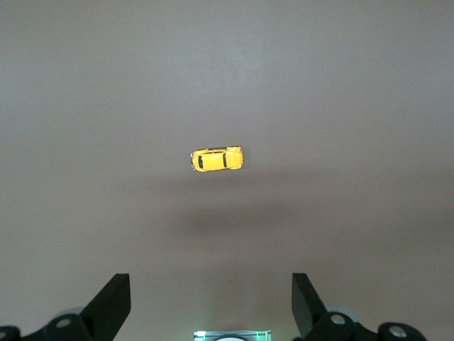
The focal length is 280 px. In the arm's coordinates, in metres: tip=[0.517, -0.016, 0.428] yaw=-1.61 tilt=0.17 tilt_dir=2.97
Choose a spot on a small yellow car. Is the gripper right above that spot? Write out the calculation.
Small yellow car: at (228, 158)
Going straight down, the gripper lands at: (228, 153)
Gap right in the picture ≈ -0.001 m
Gap up in the picture ≈ -0.009 m
Picture right, in the arm's axes = (cos(yaw), sin(yaw)) = (cos(-1.61), sin(-1.61)) = (-0.039, -0.999)
Picture up, in the arm's axes = (-sin(yaw), cos(yaw)) = (0.999, -0.039)
Move = gap right × picture right + gap up × picture up = -0.001 × (-0.039, -0.999) + (-0.009) × (0.999, -0.039) = (-0.009, 0.001) m
Target = tip + move = (0.517, -0.016) + (-0.009, 0.001) = (0.508, -0.015) m
Length of the move = √((-0.009)² + 0.001²) = 0.009 m
Lined up (within 0.02 m)? 0.009 < 0.02, so yes
